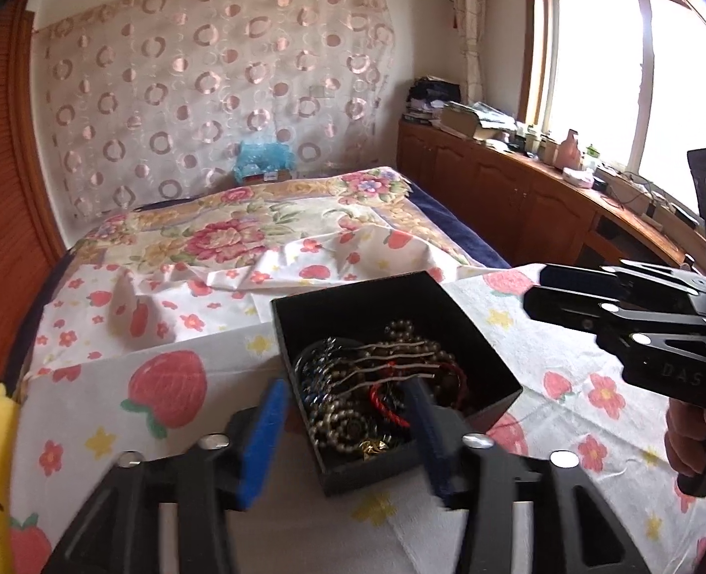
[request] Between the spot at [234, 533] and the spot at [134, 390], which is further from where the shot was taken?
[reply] The spot at [134, 390].
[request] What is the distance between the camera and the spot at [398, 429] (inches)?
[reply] About 7.2 inches.
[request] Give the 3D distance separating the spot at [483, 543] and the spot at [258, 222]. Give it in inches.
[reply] About 42.7 inches.
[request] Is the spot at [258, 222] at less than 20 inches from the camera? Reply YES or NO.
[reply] NO.
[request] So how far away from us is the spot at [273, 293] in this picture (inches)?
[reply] About 27.9 inches.
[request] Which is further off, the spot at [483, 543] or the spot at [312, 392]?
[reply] The spot at [312, 392].
